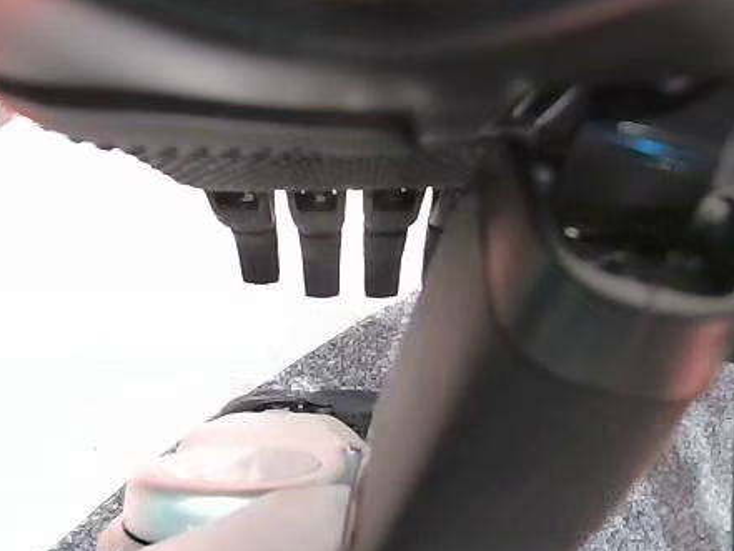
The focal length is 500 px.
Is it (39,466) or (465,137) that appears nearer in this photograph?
(465,137)

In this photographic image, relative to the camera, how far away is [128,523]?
6.29 inches

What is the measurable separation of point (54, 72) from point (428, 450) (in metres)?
0.065

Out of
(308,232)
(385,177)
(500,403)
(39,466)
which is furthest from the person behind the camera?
(39,466)

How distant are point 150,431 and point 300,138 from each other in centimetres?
50.0

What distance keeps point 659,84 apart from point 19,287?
600mm

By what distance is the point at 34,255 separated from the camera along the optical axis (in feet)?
1.723

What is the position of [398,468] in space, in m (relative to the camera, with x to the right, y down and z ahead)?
(0.005, 0.029, 0.075)

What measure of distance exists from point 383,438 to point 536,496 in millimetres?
24

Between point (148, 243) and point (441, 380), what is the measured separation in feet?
1.754

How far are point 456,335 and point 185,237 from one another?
0.528m

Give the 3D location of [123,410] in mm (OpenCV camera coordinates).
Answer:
(-241, 135, 491)

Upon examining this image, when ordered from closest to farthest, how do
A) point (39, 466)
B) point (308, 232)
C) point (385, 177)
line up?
point (385, 177)
point (308, 232)
point (39, 466)

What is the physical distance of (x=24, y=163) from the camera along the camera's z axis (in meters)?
0.552

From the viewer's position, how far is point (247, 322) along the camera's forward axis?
0.527 m

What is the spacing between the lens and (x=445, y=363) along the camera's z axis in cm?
6.4

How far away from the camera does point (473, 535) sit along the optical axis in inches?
2.91

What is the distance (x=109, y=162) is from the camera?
0.561 m

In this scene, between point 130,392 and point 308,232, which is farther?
point 130,392

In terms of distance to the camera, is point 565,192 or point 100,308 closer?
point 565,192

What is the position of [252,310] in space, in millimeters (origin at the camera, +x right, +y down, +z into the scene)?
(-121, 38, 531)

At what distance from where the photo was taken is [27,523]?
0.453m

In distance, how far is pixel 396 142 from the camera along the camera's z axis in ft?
0.216
